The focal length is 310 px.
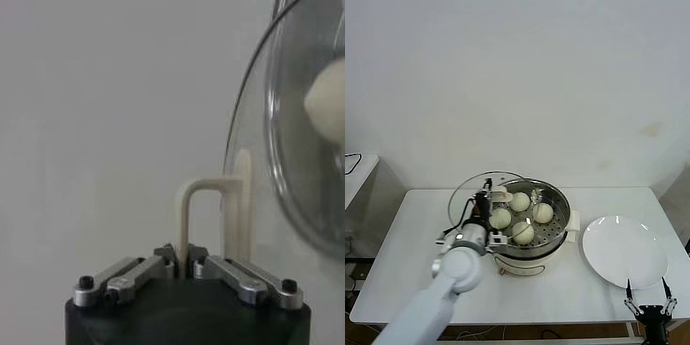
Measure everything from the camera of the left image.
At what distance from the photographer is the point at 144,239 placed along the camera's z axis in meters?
0.512

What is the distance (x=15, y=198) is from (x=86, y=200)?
12.1 cm

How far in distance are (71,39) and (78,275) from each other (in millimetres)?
391

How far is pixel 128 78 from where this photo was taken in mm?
510

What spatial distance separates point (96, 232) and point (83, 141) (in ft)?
0.506

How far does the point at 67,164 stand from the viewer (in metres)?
0.511

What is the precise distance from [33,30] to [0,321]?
491 millimetres

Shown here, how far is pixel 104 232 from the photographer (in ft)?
1.676

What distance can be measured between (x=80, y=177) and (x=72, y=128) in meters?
0.084

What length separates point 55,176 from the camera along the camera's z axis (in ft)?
1.676

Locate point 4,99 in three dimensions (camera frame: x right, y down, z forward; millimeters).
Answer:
(-283, -122, 510)

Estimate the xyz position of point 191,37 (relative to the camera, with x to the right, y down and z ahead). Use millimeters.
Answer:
(30, -222, 509)

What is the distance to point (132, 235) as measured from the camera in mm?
511

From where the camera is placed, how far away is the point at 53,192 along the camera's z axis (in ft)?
1.676

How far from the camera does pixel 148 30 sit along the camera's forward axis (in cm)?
50.9

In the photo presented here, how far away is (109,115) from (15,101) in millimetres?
160

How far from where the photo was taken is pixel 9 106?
0.510 metres

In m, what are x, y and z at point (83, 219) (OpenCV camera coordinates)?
(-0.148, 0.079, 0.511)
